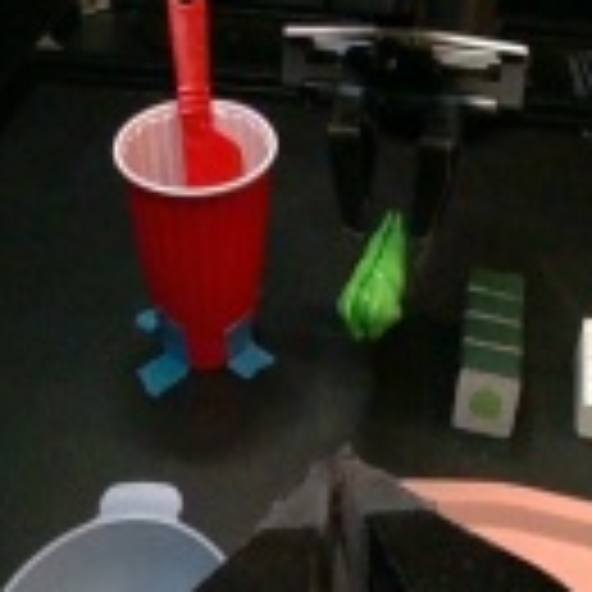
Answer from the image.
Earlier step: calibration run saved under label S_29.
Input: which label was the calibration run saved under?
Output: S_29
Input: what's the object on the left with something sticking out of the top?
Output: A red plastic cup
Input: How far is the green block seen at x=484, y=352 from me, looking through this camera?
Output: 18.6 inches
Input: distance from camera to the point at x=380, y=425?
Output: 19.3 inches
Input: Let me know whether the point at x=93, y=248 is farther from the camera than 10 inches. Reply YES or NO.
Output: YES
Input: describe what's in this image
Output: On a dark surface, a cup with a utensil in it is held down by blue tape near a gripper with a bright green item, a green and white block, and parts of a pale container and a pinkish-orange item.
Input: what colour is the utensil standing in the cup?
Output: Red
